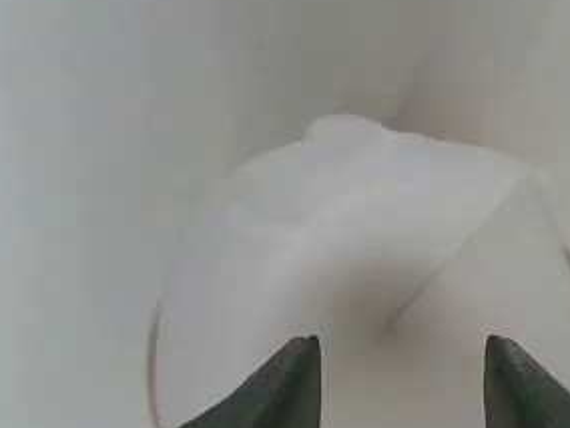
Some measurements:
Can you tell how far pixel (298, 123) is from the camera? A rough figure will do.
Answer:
Approximately 16 in
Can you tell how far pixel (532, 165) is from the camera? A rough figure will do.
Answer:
Approximately 15 in
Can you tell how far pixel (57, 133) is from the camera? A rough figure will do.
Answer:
Approximately 17 in
